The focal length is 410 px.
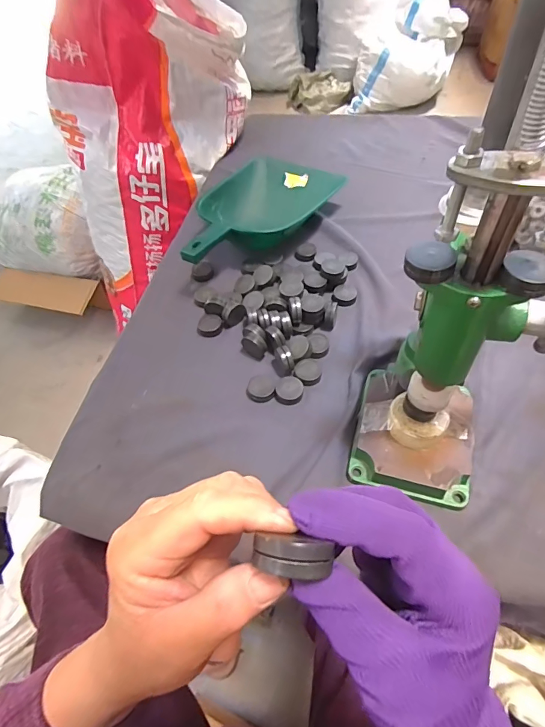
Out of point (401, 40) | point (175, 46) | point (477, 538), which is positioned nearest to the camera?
point (477, 538)

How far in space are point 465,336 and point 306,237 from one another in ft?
1.415

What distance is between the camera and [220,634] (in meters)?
0.166

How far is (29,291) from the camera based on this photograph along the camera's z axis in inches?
53.20

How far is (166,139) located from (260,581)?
866 millimetres

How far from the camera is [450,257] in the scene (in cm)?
28.0

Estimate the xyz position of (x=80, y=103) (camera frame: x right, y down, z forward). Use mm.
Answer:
(-357, -484, 768)

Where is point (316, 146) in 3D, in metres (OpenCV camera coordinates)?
(0.097, -0.476, 0.903)

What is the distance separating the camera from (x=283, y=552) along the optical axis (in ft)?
0.530

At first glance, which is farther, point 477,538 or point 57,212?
point 57,212

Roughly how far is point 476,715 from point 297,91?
104.90 inches

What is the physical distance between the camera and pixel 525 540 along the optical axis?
0.380 m

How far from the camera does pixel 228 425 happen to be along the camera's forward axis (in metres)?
0.486

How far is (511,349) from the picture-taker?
50.9 cm

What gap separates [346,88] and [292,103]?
303 millimetres

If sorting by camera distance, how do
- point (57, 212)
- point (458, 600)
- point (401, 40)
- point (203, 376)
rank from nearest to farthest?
point (458, 600) → point (203, 376) → point (57, 212) → point (401, 40)

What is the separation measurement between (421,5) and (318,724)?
8.846 ft

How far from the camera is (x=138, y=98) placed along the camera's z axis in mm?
770

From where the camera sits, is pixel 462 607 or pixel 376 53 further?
pixel 376 53

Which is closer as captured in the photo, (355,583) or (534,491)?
(355,583)

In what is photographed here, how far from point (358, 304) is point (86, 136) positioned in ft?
2.133

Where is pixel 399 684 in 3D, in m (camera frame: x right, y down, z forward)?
(0.050, 0.125, 0.160)

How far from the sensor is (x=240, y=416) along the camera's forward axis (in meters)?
0.490
